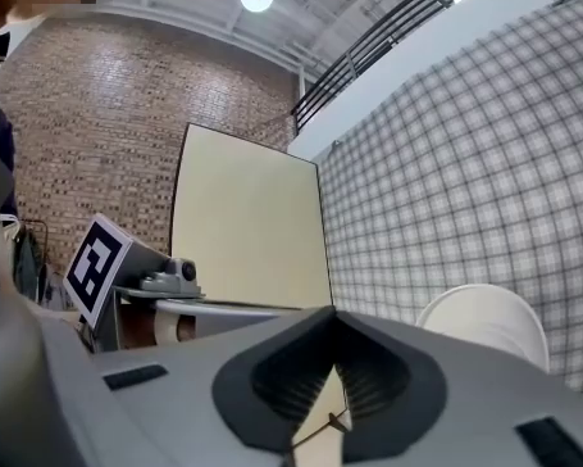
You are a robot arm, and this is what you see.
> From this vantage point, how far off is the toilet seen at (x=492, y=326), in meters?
I'd say 0.246 m.
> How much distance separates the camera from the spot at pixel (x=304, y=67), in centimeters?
The camera is 351.5 cm from the spot at pixel (x=304, y=67).
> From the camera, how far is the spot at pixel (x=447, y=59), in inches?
Around 16.4 in.
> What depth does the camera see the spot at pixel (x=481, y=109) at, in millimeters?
The depth is 362 mm.
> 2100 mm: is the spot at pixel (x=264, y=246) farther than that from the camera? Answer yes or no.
No
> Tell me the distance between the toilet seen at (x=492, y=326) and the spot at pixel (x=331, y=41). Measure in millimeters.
That's roughly 4798 mm.
